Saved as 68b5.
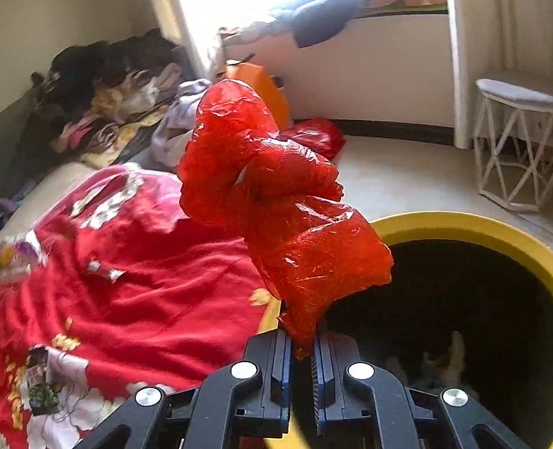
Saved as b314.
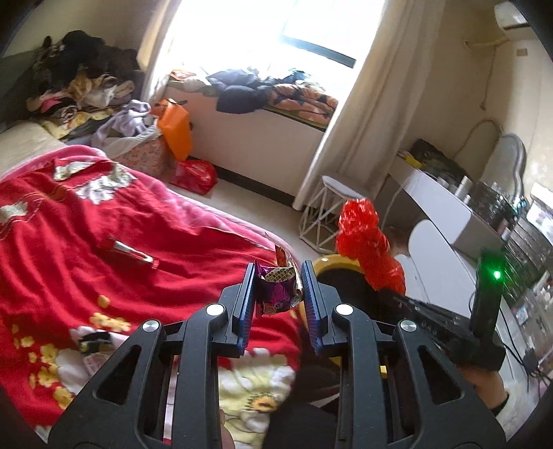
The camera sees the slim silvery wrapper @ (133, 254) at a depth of 25.4 centimetres.
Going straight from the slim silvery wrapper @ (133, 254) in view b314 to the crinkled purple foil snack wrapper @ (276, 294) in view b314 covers 25.7 centimetres.
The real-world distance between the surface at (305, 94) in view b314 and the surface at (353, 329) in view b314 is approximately 154.9 centimetres.
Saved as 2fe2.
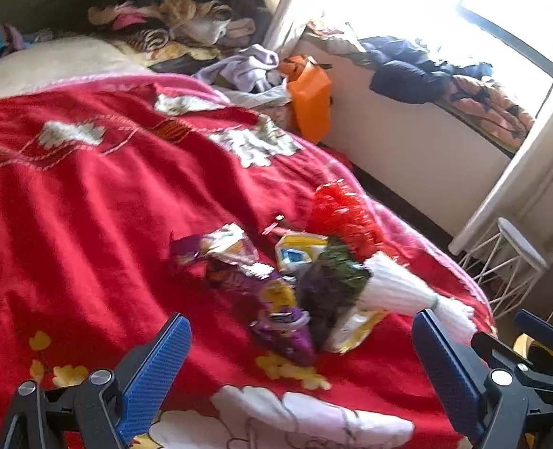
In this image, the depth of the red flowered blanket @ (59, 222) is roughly 18.8 centimetres.
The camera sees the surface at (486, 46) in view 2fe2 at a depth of 141.2 centimetres.
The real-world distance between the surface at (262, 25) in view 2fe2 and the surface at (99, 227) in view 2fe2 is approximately 178.3 centimetres.
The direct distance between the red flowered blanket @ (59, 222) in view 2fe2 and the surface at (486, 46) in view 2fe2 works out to 242.6 centimetres.
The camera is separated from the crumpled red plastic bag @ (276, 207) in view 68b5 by 12.2 centimetres.
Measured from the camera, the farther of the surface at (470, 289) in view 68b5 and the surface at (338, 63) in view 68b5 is the surface at (338, 63) in view 68b5.
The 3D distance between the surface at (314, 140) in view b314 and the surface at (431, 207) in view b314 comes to 94.0 centimetres.
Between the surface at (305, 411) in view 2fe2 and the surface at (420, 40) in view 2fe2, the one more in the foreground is the surface at (305, 411) in view 2fe2.
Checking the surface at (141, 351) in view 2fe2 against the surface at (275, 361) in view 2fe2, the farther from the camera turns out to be the surface at (275, 361) in view 2fe2.
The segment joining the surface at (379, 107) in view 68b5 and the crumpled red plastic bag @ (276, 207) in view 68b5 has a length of 151.0 centimetres.
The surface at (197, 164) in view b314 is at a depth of 149.7 centimetres.
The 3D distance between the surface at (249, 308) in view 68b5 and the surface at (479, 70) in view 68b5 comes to 113.1 centimetres.
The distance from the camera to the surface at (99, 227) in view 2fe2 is 19.9 centimetres.
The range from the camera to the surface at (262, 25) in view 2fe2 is 150.0 centimetres.
